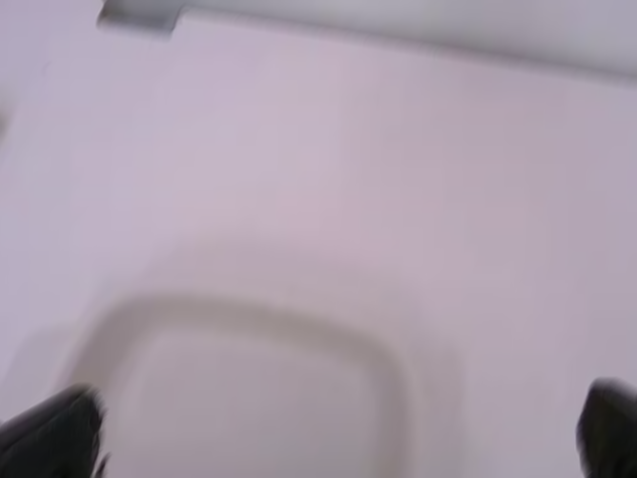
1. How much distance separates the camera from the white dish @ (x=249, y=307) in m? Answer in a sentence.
I'd estimate 0.299 meters.
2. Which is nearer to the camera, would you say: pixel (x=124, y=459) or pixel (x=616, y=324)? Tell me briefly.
Looks like pixel (x=124, y=459).
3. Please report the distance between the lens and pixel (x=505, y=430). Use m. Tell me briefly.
0.303 meters or so.
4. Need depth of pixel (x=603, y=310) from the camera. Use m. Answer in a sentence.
That's 0.342 meters.
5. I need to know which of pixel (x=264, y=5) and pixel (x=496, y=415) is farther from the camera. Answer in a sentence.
Pixel (x=264, y=5), it's more distant.
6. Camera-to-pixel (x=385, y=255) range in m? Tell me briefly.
Around 0.351 meters.
